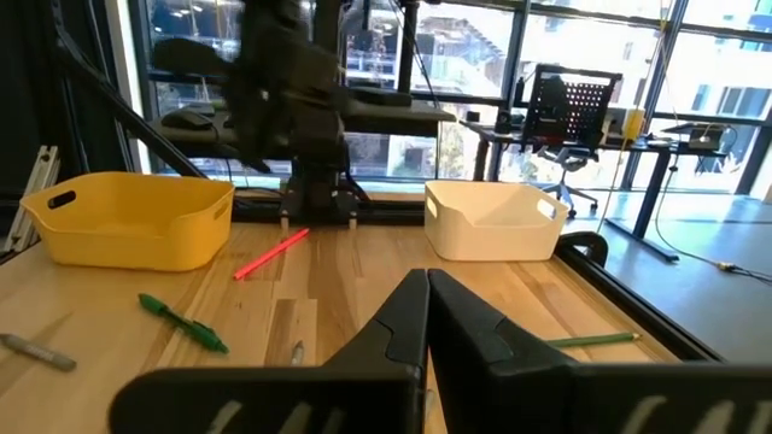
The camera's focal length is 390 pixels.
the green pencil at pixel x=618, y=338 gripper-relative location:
227 mm to the right, 208 mm down and 244 mm forward
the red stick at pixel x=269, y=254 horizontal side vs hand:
Left
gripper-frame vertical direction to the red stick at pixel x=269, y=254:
Down
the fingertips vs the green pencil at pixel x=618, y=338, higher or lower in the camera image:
Higher
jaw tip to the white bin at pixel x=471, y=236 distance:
438 mm
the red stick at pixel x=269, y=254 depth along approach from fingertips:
368 mm
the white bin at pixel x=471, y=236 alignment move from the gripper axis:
95 mm to the right and 158 mm down
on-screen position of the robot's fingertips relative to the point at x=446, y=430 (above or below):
Above
